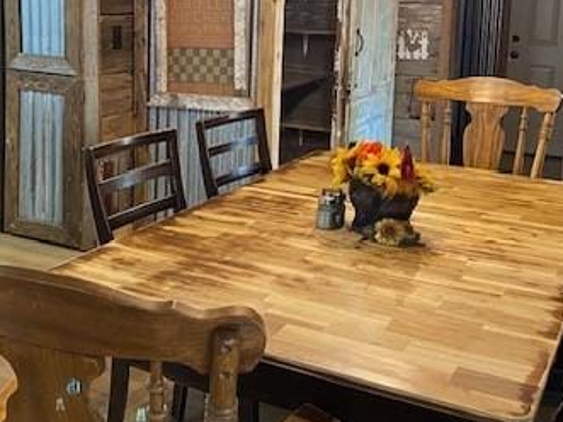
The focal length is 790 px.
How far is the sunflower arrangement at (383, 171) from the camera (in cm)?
208.8
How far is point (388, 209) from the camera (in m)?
2.121
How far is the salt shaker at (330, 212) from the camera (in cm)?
220.5
